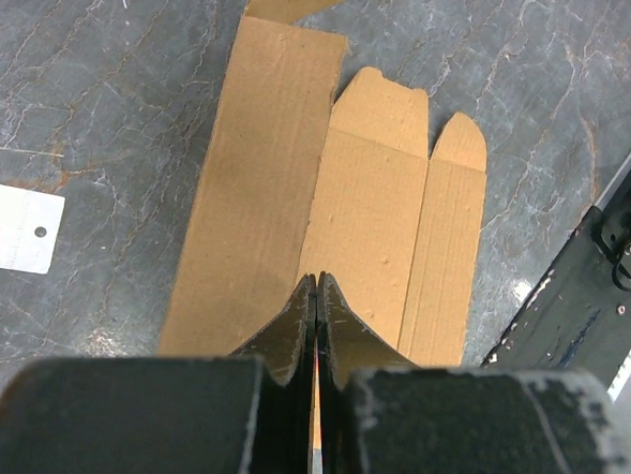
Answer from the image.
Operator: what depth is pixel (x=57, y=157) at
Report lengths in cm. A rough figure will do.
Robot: 24 cm
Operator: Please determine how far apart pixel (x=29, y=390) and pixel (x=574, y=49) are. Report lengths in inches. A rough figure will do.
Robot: 18 in
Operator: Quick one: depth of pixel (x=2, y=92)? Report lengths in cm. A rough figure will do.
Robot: 23 cm
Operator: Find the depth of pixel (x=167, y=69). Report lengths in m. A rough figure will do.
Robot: 0.26 m
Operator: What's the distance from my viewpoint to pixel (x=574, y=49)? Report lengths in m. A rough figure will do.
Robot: 0.38 m
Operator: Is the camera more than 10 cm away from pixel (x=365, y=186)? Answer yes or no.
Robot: Yes
